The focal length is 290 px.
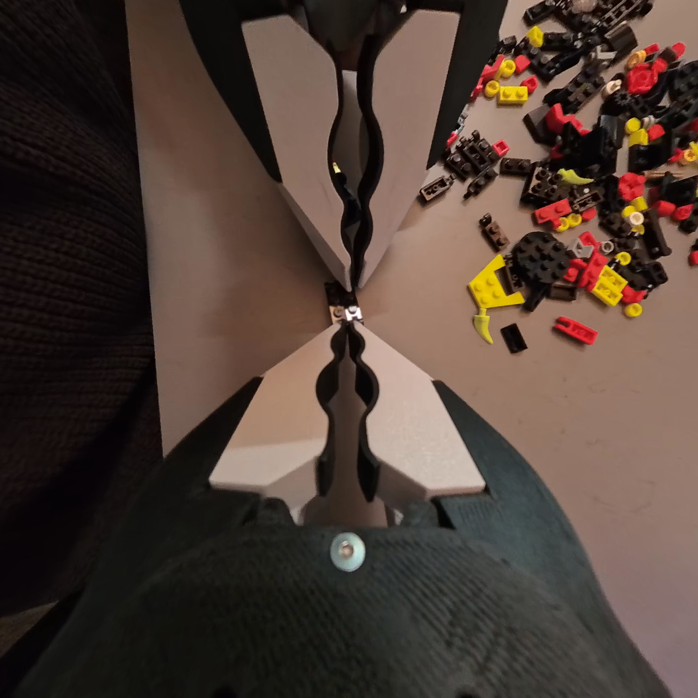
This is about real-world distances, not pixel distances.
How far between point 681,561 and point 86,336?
0.34m

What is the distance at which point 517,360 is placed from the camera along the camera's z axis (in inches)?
6.72

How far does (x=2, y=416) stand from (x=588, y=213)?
0.31 meters

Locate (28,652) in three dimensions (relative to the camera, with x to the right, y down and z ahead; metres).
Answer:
(-0.226, 0.214, 0.206)

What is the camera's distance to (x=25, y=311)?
0.371 ft

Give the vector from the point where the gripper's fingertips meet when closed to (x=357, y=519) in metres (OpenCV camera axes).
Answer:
(0.005, 0.110, 0.011)

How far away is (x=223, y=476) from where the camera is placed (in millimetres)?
66

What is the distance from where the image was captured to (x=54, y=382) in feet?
0.42

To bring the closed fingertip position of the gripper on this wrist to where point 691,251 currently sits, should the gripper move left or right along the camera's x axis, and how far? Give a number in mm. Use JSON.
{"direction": "right", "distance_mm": 206}

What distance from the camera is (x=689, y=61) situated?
18.0cm

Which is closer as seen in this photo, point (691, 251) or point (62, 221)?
point (62, 221)

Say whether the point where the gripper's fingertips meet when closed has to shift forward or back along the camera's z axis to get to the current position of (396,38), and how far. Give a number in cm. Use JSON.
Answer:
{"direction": "back", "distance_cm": 6.7}

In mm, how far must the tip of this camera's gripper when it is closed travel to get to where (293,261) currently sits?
51

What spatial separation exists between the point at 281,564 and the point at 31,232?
0.15m

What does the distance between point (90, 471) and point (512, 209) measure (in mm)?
277

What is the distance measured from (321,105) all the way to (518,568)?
12.9 centimetres

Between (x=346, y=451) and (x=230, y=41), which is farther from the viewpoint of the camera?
(x=346, y=451)

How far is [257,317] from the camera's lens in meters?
0.17

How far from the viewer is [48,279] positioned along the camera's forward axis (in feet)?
0.38

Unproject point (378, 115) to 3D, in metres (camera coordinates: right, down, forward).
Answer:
(0.010, -0.079, 0.099)

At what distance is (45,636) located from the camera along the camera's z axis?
21.9 centimetres

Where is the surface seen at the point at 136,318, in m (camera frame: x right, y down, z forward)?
(-0.115, -0.016, 0.159)

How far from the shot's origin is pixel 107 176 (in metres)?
0.13

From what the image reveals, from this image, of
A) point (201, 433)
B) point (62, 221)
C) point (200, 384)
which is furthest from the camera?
point (200, 384)

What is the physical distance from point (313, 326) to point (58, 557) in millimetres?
192

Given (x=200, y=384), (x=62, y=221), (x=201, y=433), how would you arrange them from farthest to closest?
(x=200, y=384) > (x=62, y=221) > (x=201, y=433)
